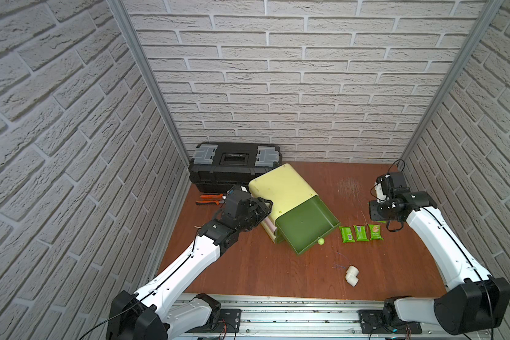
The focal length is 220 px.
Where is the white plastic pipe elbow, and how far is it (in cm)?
(352, 272), 83.6 cm
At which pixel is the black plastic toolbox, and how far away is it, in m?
(213, 167), 0.972 m
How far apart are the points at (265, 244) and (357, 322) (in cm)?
43.6
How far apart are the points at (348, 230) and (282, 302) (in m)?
0.401
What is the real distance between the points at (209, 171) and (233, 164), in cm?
10.6
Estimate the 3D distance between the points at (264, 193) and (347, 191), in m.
0.493
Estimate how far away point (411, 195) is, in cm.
56.3
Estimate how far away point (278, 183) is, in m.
0.860
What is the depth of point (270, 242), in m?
0.933
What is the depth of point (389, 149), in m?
1.201
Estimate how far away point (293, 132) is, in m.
1.123
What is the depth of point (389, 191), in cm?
61.7
